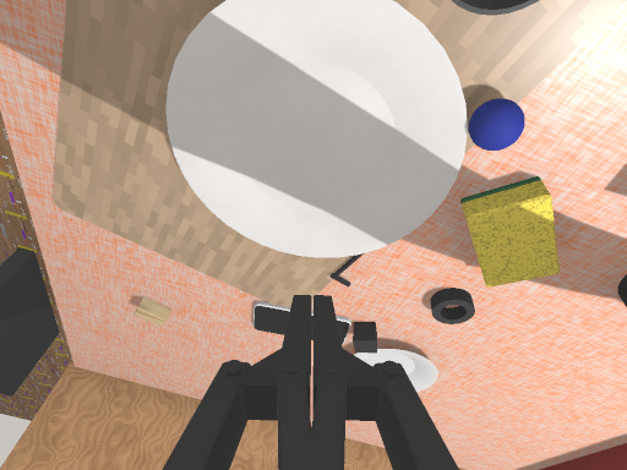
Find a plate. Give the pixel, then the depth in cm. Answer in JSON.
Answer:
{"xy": [316, 123], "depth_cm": 31.6}

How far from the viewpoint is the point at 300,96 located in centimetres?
30.2

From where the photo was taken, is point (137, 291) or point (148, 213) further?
point (137, 291)

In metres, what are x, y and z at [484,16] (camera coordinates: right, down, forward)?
(0.121, -0.155, 0.252)

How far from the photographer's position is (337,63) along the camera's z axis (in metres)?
0.28

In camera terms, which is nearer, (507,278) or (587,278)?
(507,278)

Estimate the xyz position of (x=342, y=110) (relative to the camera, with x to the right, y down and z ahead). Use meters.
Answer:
(0.025, -0.107, 0.306)

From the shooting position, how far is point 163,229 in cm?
43.8

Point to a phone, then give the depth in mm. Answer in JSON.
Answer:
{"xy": [278, 316], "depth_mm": 525}

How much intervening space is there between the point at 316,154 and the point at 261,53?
0.325ft

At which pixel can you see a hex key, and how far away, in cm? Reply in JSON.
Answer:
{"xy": [343, 268], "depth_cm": 43.7}

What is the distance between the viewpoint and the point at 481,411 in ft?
2.20

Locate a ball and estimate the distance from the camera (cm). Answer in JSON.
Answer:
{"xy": [496, 124], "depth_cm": 26.5}

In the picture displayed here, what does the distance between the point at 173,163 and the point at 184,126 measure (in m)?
0.06

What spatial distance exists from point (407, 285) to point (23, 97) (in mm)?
462

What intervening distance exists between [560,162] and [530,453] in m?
0.75

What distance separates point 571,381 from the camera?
0.56 metres

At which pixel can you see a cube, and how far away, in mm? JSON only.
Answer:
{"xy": [365, 337], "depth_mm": 502}

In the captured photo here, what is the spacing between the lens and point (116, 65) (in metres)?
0.31

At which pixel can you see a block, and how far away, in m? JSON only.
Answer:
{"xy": [152, 311], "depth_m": 0.542}

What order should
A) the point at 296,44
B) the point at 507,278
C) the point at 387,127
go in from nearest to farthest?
1. the point at 296,44
2. the point at 387,127
3. the point at 507,278

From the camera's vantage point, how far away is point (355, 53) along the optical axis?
27.0 centimetres

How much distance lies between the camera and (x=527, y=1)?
0.22m
